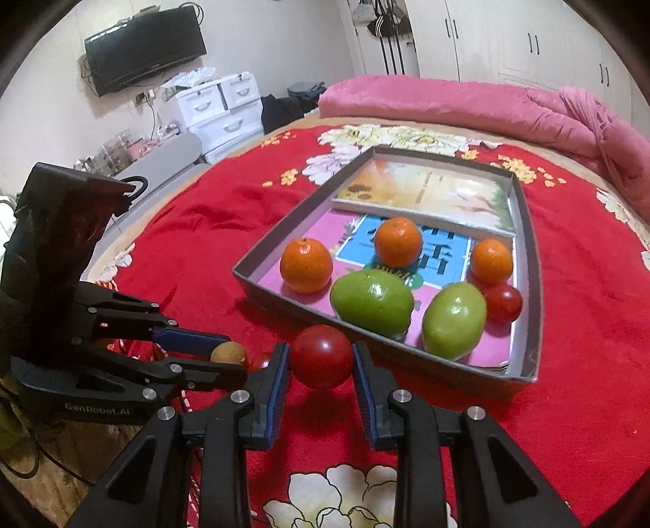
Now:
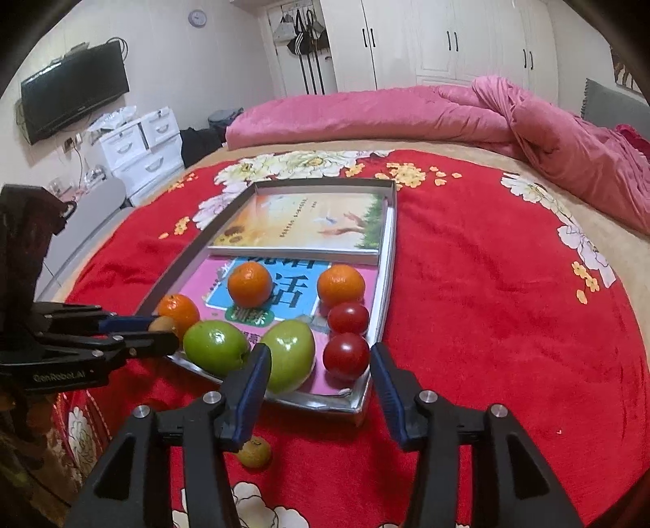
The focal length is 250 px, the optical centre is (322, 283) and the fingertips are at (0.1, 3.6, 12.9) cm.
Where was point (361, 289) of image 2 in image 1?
[512, 267]
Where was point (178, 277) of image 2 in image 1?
[297, 226]
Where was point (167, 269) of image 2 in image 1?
[287, 215]
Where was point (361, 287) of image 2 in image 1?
[512, 265]
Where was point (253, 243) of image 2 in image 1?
[387, 203]
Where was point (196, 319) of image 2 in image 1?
[331, 269]
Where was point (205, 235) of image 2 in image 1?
[328, 187]
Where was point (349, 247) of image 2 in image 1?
[490, 226]
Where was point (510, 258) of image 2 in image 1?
[610, 269]
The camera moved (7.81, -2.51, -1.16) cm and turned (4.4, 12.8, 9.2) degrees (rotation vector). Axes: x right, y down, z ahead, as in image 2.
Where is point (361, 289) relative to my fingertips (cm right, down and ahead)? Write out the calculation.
Match in image 1: (512, 267)
Lens distortion: too large to triangulate
Estimated depth ≈ 19.5 cm
Right of the camera = (x - centre x) · depth / focal length = (361 - 322) · 19.5 / 250 = 3.0 cm
Down from the camera = (y - centre y) · depth / focal length = (289 - 283) · 19.5 / 250 = 0.5 cm
Offset = (right, down, depth) - fingertips = (3.0, 0.5, 19.5) - (0.1, 3.6, 12.9) = (2.9, -3.1, 6.6) cm
Would the fingertips close on that exact spot? no
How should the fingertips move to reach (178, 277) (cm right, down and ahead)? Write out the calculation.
Match in image 1: (297, 226)
Lens distortion: too large to triangulate
Estimated depth ≈ 25.3 cm
Right of the camera ≈ -16.5 cm
Down from the camera ≈ -0.7 cm
Offset = (right, down, depth) - fingertips = (-16.5, -0.7, 25.3) - (0.1, 3.6, 12.9) = (-16.6, -4.3, 12.4) cm
Would the fingertips close on that exact spot? no
